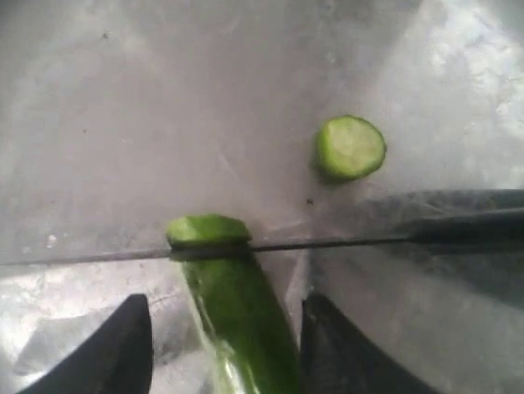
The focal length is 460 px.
(1) Give the up/down error between the gripper's forward axis and the plate at x=65, y=113, measured in the wrist camera view. A rough figure will do.
Solution: That's 5 centimeters up, gripper frame.
(2) how do i move the hand so it points straight at the vegetable at x=247, y=376, left/right and up/down
A rough figure will do.
Solution: Move 0 centimeters to the right and 1 centimeter down to align with the vegetable at x=247, y=376.
(3) How far should I advance the hand so its fingertips are level with the knife at x=346, y=243? A rough figure will do.
Solution: Close to 4 centimeters.
(4) What's the sideways correction so the jaws line up with the plate at x=65, y=113? A rough figure will do.
Solution: It comes to 5 centimeters to the left.
(5) Please report the left/right offset of the knife at x=346, y=243 from the gripper. A rough figure will do.
Solution: Maybe 4 centimeters to the right.
(6) Determine if the end effector, advanced 3.7 centimeters along its pointing direction, would still be short of the plate at x=65, y=113. (yes/no)
Solution: yes
